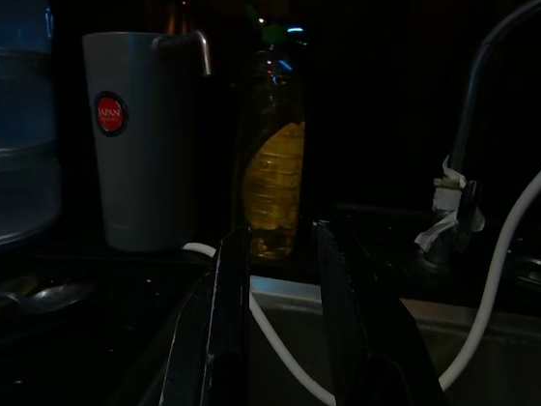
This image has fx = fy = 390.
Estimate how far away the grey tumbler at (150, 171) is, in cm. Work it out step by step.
Real size: about 22.7 cm
Endpoints: (145, 34), (154, 250)
Apparent size = sqrt((154 - 145)^2 + (250 - 34)^2) = 216 px
Distance from the camera = focal length * real size / apparent size = 390 * 22.7 / 216 = 41.0 cm
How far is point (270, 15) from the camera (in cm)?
46.0
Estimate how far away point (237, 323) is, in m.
0.07
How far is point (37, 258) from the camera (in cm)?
40.9
